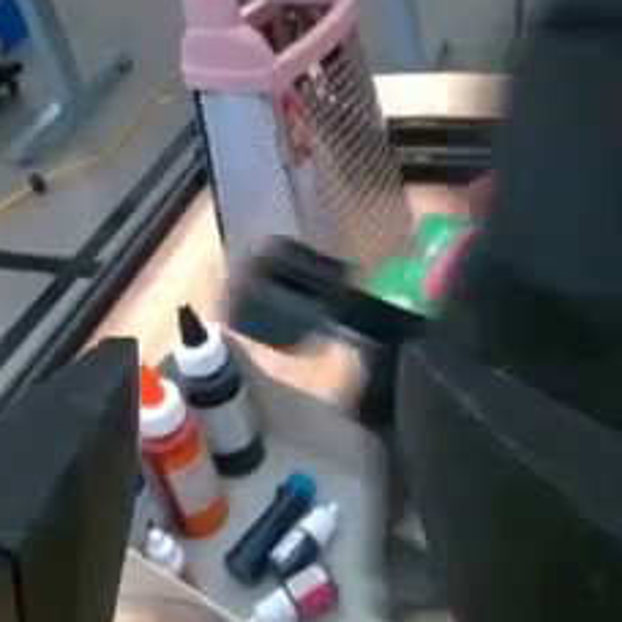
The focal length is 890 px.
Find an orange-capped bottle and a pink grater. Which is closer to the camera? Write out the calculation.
Orange-capped bottle: at (175, 454), depth ≈ 45.9 cm
Pink grater: at (274, 64), depth ≈ 52.3 cm
Compare the depths: 45.9 < 52.3
Answer: orange-capped bottle
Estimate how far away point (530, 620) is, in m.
0.07
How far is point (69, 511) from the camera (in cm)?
7.3
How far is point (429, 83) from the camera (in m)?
0.84
